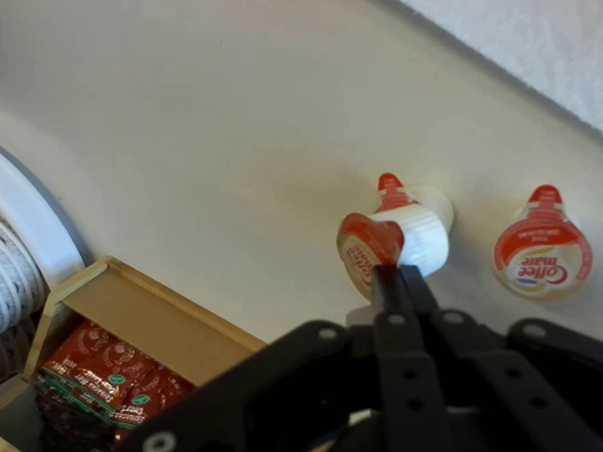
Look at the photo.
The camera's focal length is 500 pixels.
**The pinched capsule at x=422, y=235 — depth?**
186 mm

**The surface at x=41, y=25 — depth?**
293 mm

**The surface at x=395, y=53 — depth?**
203 mm

